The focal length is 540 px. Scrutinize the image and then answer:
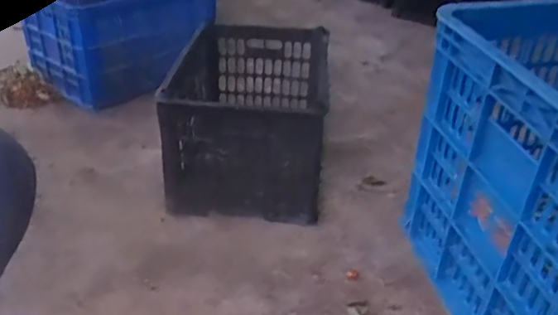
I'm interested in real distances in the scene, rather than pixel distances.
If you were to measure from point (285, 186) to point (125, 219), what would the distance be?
0.366m

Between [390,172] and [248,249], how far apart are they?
0.467 metres

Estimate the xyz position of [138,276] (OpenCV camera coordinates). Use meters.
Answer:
(-0.271, 0.229, 1.038)

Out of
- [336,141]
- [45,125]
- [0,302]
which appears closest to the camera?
[0,302]

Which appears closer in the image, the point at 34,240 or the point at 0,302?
the point at 0,302

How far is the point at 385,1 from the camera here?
7.546ft

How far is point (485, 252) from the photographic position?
56.2cm

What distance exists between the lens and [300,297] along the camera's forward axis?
1.030 meters

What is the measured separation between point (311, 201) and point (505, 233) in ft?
2.243

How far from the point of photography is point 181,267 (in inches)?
42.86

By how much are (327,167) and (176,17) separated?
698 millimetres

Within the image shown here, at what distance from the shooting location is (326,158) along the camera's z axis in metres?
1.379

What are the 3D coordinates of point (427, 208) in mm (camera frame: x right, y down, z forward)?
(184, 63, 667)

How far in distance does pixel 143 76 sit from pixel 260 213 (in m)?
0.667

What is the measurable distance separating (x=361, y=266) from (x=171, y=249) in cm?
39.6

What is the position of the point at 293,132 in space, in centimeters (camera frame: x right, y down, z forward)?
(3.0, -5.2, 111.9)

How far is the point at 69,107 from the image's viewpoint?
164.8 centimetres

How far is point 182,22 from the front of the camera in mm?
1679

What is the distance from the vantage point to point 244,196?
1201 millimetres

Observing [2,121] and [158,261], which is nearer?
[158,261]

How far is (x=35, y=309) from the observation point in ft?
3.195

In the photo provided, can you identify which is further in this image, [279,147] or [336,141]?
[336,141]

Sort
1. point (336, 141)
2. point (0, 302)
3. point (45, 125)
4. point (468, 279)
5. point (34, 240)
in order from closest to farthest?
point (468, 279)
point (0, 302)
point (34, 240)
point (336, 141)
point (45, 125)
